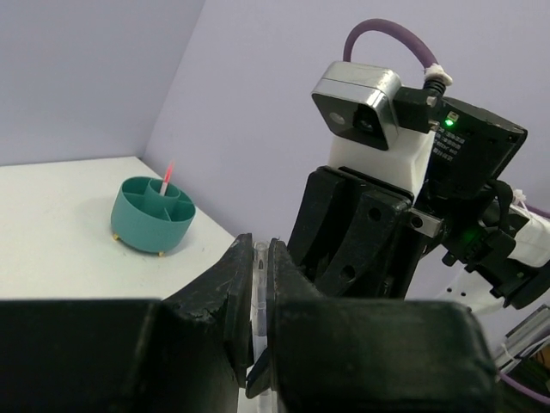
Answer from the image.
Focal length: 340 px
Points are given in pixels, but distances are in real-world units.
What's the spatial distance between pixel column 514, row 79 and pixel column 45, row 55? About 831 millimetres.
Which is nearer to us in this shot, pixel column 205, row 44 or pixel column 70, row 211? Pixel column 70, row 211.
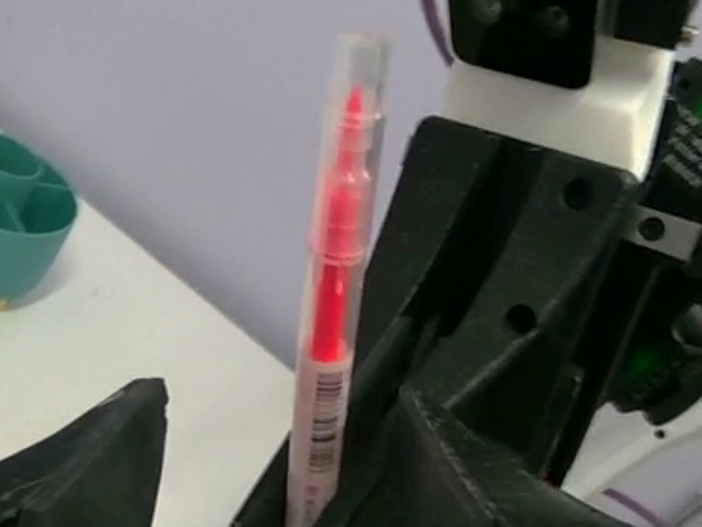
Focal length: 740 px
What's the spatial distance between pixel column 478, row 271 and pixel column 467, row 44? About 63 millimetres.
Which is nearer to us in this shot, pixel column 298, row 511 or pixel column 478, row 271? Pixel column 298, row 511.
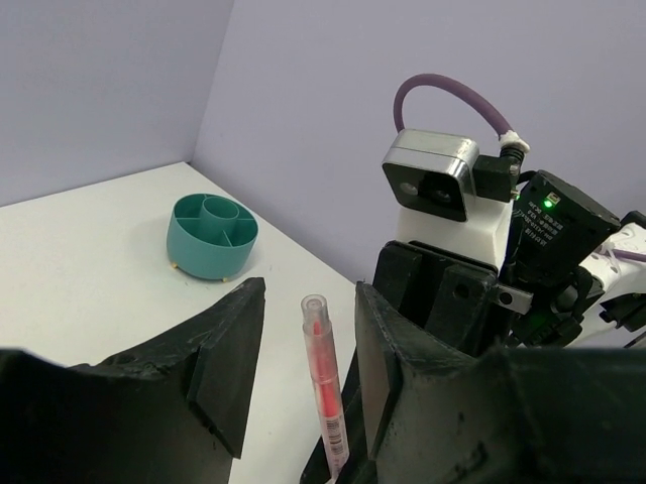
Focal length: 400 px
What's the spatial distance between pixel column 626, row 71 and pixel column 377, row 383? About 698 millimetres.
Which is nearer to us in this shot, pixel column 143, row 360 or pixel column 165, row 127? Pixel column 143, row 360.
